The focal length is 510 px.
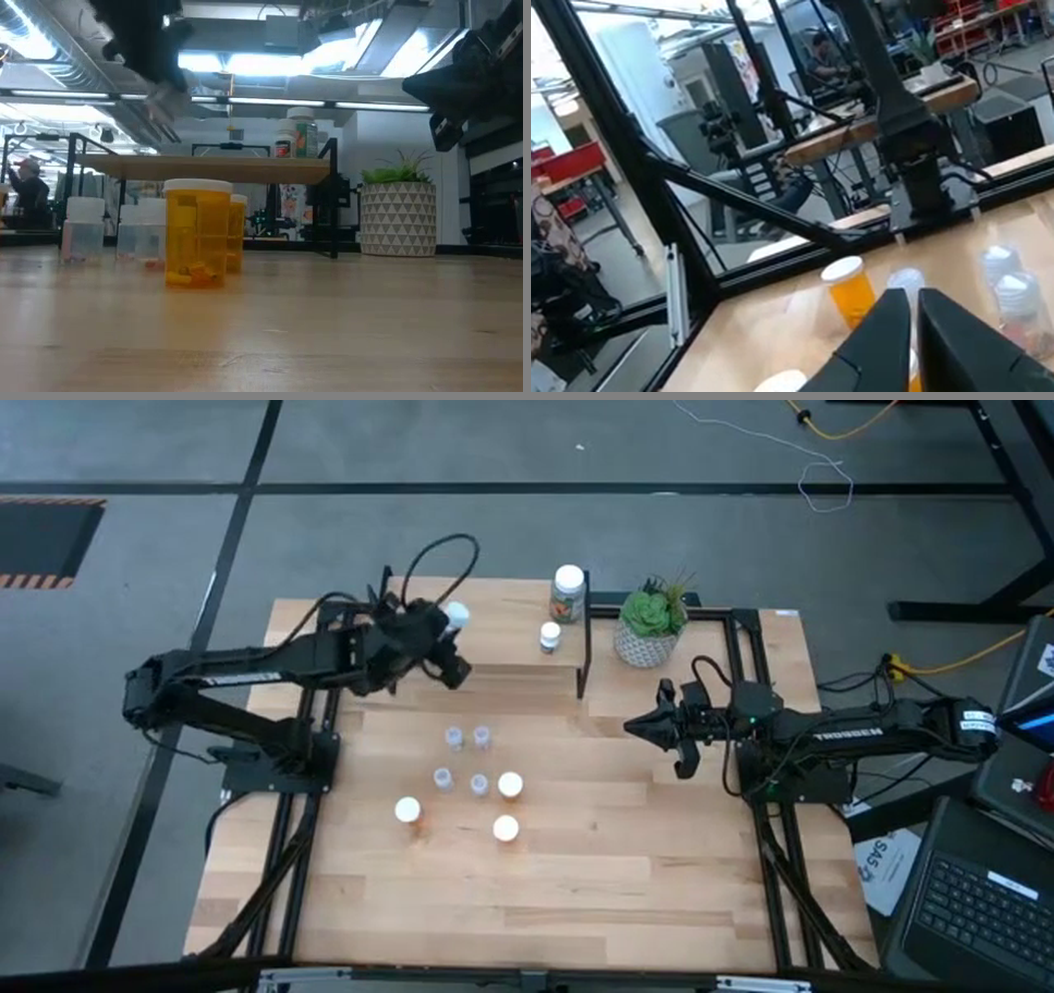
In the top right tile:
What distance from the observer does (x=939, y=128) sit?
666mm

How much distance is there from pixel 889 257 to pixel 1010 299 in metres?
0.315

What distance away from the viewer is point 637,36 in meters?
4.309

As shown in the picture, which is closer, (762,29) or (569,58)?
(569,58)

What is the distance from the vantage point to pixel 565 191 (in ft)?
14.656

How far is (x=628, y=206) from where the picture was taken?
472.0 cm

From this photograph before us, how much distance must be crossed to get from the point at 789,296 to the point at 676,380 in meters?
0.176

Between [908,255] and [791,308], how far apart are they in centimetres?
16.6

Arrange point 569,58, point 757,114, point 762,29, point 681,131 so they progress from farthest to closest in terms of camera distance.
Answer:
point 762,29 > point 757,114 > point 681,131 > point 569,58

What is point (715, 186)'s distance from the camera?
0.731 m

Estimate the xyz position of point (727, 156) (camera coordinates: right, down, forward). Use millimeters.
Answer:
(-296, -180, 2467)

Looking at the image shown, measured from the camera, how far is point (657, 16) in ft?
14.438

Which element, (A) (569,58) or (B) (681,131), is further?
(B) (681,131)

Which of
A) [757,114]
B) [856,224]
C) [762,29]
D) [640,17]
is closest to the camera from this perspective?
[856,224]

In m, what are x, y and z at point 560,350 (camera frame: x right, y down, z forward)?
(-0.363, 0.247, 0.850)

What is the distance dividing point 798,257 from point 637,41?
3.983m

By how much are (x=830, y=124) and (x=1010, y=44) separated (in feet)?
8.401

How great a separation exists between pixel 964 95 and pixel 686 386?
1.751 meters

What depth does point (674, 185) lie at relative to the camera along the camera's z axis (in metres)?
0.776

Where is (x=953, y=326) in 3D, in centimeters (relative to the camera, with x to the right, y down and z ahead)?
(2.6, 2.2, 7.9)

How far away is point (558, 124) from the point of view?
4585 mm

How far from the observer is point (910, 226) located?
0.673 meters
